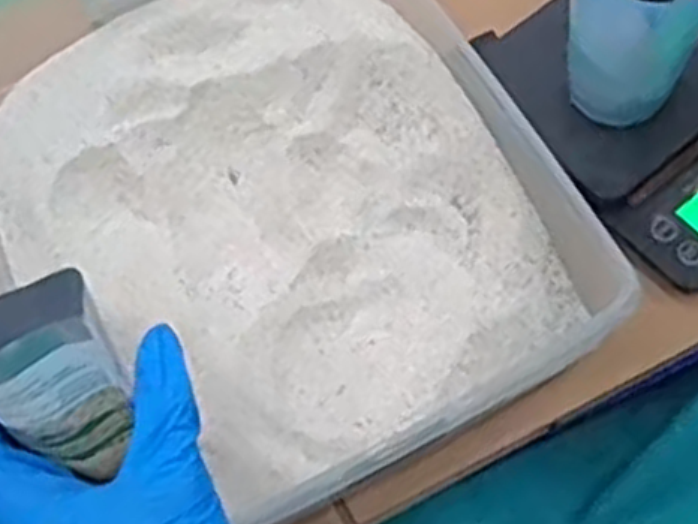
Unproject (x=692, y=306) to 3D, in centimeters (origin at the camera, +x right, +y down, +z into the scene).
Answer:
(18.9, 2.4, 56.6)

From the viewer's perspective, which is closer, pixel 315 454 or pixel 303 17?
pixel 315 454

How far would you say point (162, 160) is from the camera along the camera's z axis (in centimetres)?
60.3

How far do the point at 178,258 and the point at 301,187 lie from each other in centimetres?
8.4

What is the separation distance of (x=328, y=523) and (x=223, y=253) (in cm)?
15.6

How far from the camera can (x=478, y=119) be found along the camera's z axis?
0.582 metres

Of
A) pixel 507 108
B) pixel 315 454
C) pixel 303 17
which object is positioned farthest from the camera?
pixel 303 17

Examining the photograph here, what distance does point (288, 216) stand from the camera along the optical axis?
23.21 inches

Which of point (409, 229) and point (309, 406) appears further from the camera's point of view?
point (409, 229)

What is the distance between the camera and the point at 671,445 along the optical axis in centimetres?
56.3

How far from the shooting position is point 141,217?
1.920 feet

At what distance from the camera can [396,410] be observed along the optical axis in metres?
0.505

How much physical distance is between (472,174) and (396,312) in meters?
0.092

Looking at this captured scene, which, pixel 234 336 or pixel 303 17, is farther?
pixel 303 17

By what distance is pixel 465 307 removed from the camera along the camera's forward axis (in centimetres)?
54.4

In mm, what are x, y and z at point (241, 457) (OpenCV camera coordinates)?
(-51, 92, 491)

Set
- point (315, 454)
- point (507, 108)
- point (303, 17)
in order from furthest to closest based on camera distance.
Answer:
point (303, 17) → point (507, 108) → point (315, 454)

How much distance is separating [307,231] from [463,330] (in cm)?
10.8

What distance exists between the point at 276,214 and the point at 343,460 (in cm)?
16.3

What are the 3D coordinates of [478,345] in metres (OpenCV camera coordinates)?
(0.066, 0.042, 0.529)

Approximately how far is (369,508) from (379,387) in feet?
0.217

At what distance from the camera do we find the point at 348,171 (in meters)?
0.601

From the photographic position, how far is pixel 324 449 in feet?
1.619
